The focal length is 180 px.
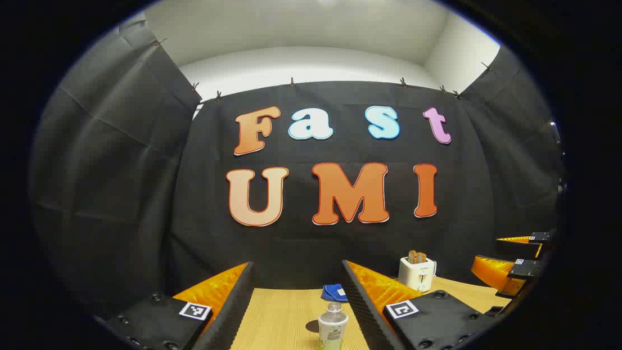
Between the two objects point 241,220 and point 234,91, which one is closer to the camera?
point 241,220

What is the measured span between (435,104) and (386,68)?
0.574 m

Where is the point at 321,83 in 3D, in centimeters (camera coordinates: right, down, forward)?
(8.7, -70.2, 107.3)

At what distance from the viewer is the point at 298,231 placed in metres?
0.755

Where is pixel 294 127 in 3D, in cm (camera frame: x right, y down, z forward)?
(-8.3, -29.3, 94.0)

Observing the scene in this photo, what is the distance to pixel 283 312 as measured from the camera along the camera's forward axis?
1.532 ft

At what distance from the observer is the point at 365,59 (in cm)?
123.4

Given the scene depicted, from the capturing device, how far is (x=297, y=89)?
3.486 feet

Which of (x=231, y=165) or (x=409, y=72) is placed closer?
(x=231, y=165)

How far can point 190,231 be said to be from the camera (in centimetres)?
73.9

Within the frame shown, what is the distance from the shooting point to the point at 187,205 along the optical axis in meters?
0.787

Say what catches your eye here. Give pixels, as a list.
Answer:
- wooden table (273, 346)
- water bottle (332, 330)

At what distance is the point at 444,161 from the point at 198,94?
1.822 meters

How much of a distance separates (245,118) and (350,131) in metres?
0.619

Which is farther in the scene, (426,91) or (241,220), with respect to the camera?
(426,91)

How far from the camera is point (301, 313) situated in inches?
18.01

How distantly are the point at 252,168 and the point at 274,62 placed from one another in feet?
3.791

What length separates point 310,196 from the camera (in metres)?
0.799
